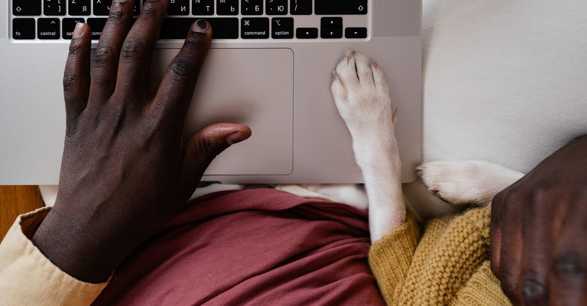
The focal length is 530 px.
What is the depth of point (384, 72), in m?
0.420
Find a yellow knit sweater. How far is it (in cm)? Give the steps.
Pixel: (438, 262)
Endpoints: (370, 265), (488, 260)
Apparent size = √((488 − 370)² + (265 − 260)²) = 118 px
Actual size ≈ 9.1 cm
Depth = focal length × actual size ÷ apparent size = 530 × 9.1 ÷ 118 = 40.9 cm
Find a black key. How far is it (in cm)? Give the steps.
Pixel: (187, 22)
Endpoints: (161, 28), (237, 28)
Apparent size = 237 − 161 = 76 px
Actual size ≈ 5.9 cm
Depth = focal length × actual size ÷ apparent size = 530 × 5.9 ÷ 76 = 41.1 cm
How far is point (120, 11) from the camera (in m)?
0.395
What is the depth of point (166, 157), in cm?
39.7
